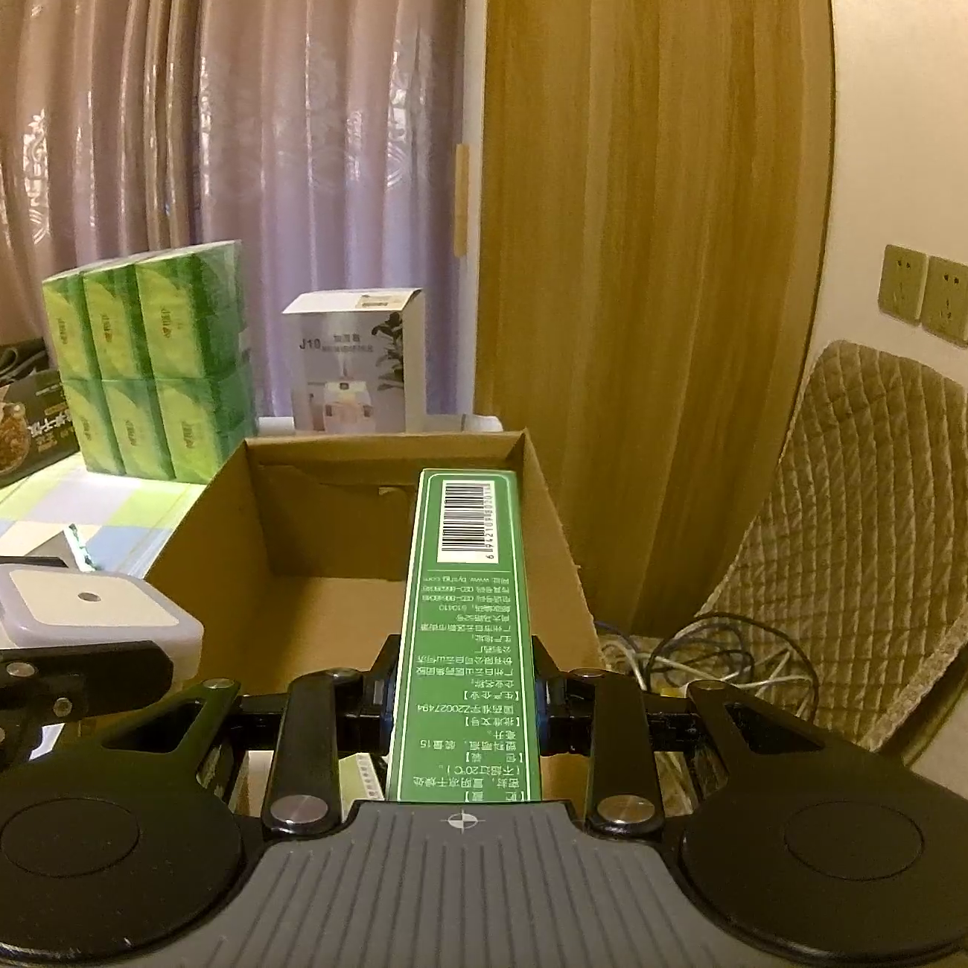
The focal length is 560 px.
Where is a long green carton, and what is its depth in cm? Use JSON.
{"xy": [464, 634], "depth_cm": 11.6}
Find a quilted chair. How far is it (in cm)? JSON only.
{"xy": [896, 552], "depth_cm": 45.5}
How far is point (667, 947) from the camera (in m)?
0.036
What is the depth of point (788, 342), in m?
0.696
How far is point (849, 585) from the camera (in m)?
0.525
